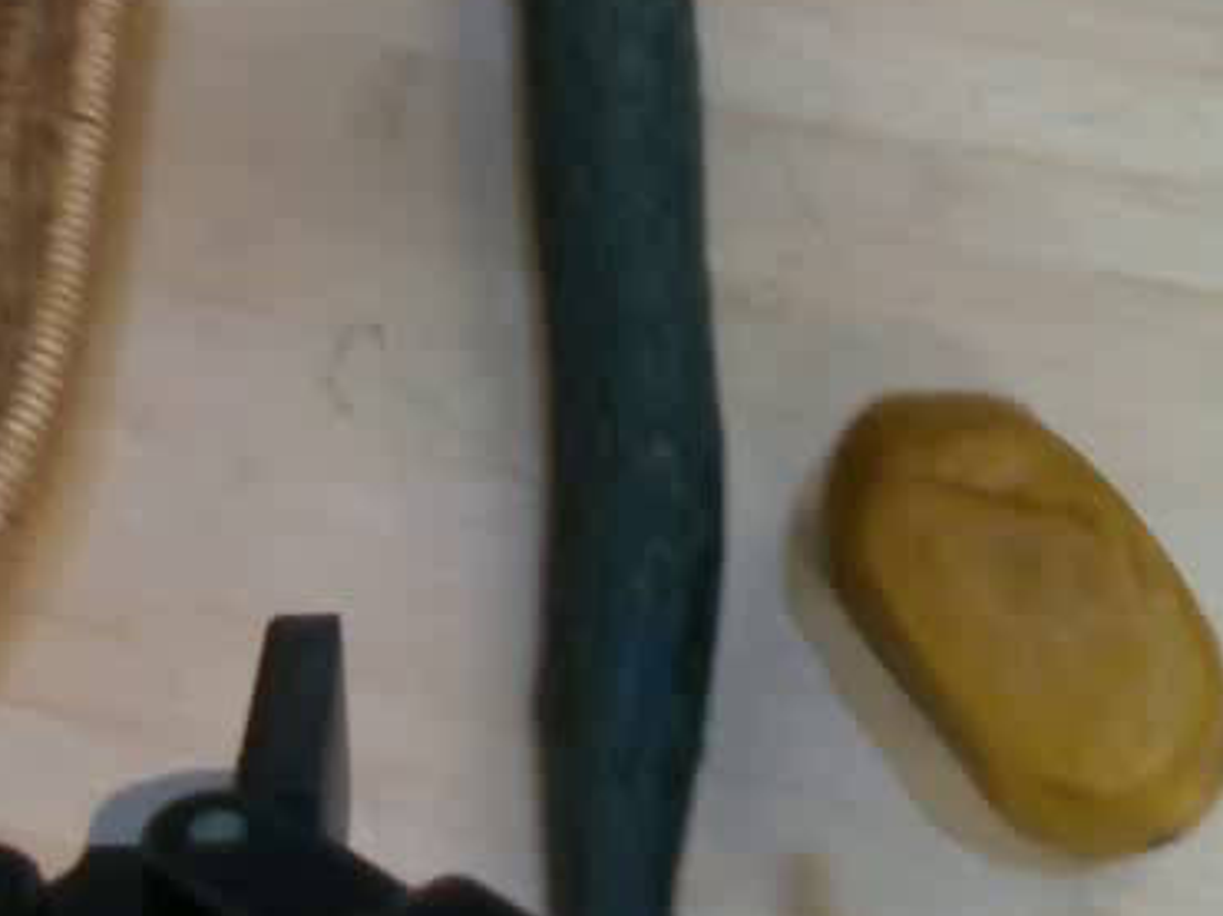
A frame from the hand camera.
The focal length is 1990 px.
> The potato: how long, in mm?
about 91 millimetres
> Measure the width of the potato from the image. Give it in mm.
about 50 millimetres
> What depth does the camera see the potato at, in mm?
about 352 millimetres
